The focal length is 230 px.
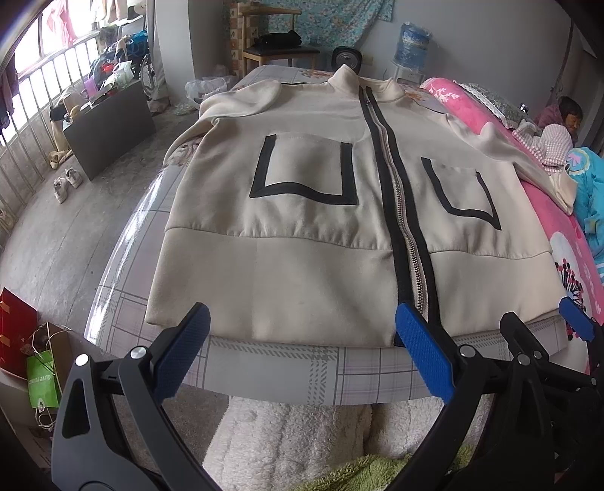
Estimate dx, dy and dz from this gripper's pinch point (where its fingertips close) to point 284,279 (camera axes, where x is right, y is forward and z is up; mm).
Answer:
(-15, 53, 4)

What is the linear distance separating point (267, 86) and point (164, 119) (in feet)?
4.452

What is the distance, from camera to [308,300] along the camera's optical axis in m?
0.175

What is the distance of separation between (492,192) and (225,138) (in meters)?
0.423

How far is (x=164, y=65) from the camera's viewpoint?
1.116 m

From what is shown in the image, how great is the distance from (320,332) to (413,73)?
2003mm

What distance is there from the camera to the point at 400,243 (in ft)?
0.698

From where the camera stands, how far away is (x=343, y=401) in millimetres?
141

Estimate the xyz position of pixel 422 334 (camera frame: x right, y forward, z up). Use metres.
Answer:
(0.049, 0.080, -0.038)

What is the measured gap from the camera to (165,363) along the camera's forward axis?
0.207ft

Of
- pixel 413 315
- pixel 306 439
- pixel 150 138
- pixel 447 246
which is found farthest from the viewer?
pixel 150 138

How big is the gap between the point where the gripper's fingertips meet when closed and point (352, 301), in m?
0.061

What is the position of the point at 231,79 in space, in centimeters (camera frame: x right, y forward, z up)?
(-53.2, 136.1, 119.4)

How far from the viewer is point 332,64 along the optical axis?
1452mm

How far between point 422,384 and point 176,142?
430 mm

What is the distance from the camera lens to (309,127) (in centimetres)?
32.9

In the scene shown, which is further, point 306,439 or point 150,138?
point 150,138

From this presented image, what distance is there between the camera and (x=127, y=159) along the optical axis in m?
1.023

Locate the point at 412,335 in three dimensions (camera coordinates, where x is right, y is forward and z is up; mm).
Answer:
(48, 89, -42)

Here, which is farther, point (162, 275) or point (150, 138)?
point (150, 138)

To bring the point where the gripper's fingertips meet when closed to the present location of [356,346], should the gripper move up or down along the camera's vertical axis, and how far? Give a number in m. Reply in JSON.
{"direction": "down", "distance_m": 0.044}

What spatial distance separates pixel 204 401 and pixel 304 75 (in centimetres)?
94.4

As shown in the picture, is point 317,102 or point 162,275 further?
point 317,102

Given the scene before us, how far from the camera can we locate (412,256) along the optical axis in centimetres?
20.5

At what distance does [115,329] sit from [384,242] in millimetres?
270

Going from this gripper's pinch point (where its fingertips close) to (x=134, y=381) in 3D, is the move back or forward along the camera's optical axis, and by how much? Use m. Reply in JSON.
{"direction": "back", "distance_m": 0.084}

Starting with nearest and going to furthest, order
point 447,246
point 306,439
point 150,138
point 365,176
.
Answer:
point 306,439 → point 447,246 → point 365,176 → point 150,138
